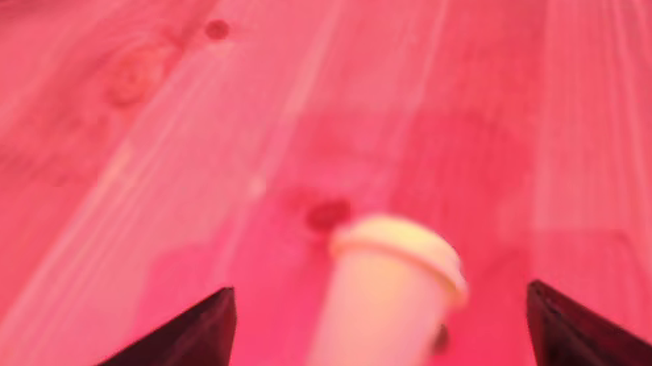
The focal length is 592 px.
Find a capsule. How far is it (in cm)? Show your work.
Pixel: (383, 324)
Edges: (316, 325), (435, 349)
Size in pixels = sqrt((435 - 316)**2 + (349 - 325)**2) = 121 px
Actual size ~ 3.0 cm
Depth = focal length * actual size / size in pixels = 592 * 3.0 / 121 = 14.7 cm
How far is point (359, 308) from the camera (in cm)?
13.9
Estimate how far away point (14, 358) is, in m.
0.153
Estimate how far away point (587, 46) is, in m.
0.254
